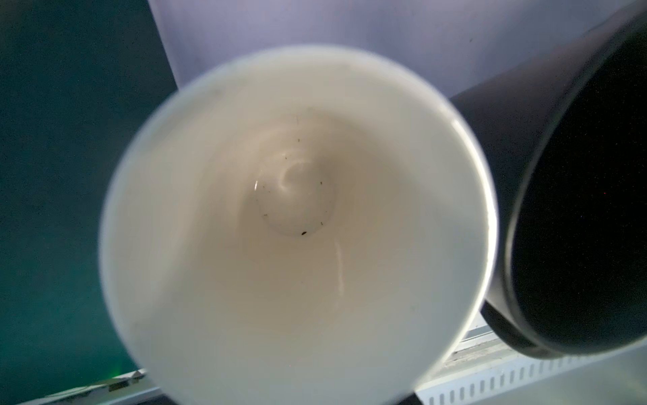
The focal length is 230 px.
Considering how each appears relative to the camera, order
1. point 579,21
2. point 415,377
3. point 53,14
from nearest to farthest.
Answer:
point 415,377, point 53,14, point 579,21

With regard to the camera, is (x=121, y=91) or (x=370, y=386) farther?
(x=121, y=91)

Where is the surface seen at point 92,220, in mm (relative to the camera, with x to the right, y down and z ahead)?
(-136, 0, 135)

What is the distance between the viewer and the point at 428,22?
0.414 feet

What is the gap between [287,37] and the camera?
12.0 cm

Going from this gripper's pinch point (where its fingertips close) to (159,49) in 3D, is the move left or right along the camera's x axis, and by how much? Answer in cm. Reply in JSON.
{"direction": "left", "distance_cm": 8.1}

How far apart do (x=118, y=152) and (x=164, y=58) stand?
0.178 ft

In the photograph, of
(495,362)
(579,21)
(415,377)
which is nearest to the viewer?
(415,377)

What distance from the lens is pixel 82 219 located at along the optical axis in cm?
13.4

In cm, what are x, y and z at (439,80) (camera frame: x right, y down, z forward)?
(7.2, -7.8, 13.6)

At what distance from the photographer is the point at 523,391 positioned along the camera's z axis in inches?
9.23

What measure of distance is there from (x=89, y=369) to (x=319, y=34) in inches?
10.22

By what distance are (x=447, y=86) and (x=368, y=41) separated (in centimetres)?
5.5

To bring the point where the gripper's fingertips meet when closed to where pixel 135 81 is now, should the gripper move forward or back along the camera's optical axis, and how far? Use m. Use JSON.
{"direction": "forward", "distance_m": 0.024}

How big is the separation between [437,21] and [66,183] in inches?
8.88

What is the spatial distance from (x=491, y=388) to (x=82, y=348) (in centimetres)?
35.4

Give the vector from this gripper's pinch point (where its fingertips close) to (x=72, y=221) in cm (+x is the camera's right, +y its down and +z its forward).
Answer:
(-14.6, -5.0, 4.0)

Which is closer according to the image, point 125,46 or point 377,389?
point 377,389

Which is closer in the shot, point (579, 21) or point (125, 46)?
point (125, 46)

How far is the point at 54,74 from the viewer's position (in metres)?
0.113

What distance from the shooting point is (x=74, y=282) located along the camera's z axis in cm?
14.4

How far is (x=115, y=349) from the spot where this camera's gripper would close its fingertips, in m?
0.165

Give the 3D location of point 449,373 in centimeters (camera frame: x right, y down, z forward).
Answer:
(12.3, 13.6, 21.4)

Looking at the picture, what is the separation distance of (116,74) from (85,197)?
0.222 ft

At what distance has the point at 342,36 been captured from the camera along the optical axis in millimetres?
123

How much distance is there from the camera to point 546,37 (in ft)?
0.449

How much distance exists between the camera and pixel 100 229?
0.449 ft
